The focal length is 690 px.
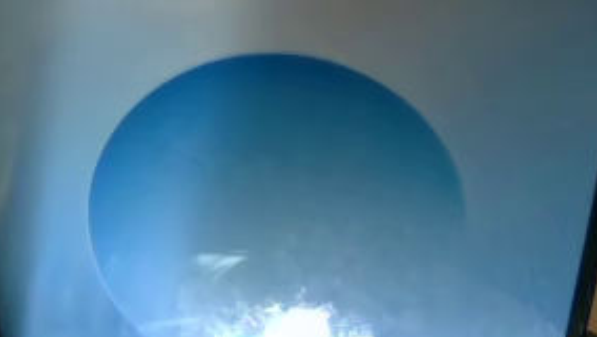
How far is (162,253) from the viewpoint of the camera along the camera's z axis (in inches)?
3.26

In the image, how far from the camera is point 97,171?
0.257ft

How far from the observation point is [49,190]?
0.261 feet

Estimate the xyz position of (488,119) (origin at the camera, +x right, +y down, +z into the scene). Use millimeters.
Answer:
(21, -5, 75)

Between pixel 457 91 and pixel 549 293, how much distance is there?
0.028 meters

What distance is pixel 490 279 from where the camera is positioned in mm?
82

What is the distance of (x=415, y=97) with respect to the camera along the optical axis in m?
0.074

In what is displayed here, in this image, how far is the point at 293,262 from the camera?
0.083 meters

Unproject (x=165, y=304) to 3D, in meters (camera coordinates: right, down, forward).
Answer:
(-0.017, 0.017, 0.086)

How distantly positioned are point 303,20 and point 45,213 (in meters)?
0.038

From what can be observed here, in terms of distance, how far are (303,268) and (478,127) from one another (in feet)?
0.087

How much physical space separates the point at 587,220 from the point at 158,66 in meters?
0.051

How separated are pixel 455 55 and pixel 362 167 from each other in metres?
0.016

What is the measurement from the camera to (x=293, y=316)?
0.086 m

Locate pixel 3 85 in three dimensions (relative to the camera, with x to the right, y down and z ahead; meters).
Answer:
(-0.033, -0.009, 0.074)

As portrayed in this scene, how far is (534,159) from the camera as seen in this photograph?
0.076 metres

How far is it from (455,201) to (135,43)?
0.130 ft

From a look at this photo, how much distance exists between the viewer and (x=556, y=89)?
0.240ft
